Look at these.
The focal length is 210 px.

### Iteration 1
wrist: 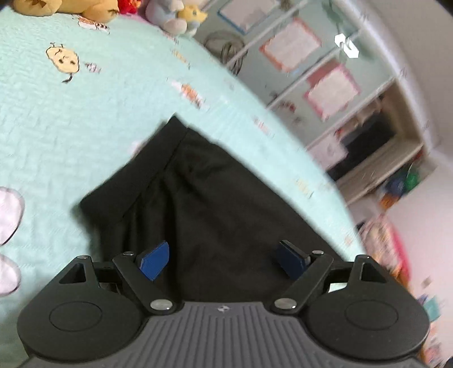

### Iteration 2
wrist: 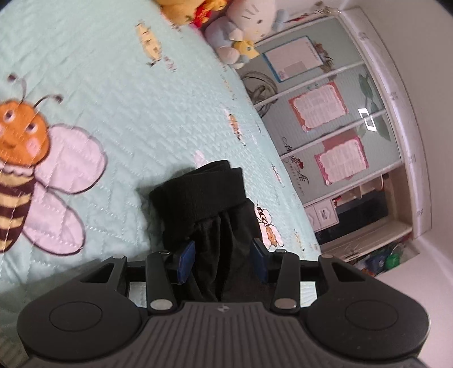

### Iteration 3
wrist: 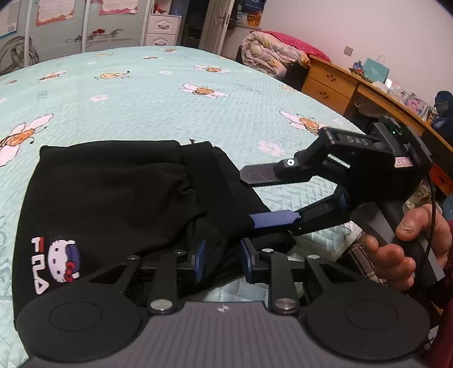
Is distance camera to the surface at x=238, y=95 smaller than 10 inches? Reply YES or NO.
NO
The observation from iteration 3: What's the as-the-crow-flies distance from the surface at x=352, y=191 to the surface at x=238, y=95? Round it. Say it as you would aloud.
twenty-two inches
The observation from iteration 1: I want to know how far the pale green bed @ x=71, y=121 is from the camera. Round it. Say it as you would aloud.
eight inches
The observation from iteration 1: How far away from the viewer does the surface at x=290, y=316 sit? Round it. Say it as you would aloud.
two inches
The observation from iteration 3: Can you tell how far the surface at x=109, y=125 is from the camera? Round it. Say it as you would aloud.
fourteen inches
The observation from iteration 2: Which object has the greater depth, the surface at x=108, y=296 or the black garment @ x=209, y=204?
the black garment @ x=209, y=204
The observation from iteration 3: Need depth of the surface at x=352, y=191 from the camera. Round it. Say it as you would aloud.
seven inches
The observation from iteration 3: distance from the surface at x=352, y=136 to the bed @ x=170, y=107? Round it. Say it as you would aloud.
sixteen inches
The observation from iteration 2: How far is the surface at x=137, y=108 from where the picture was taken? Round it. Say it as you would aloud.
eight inches
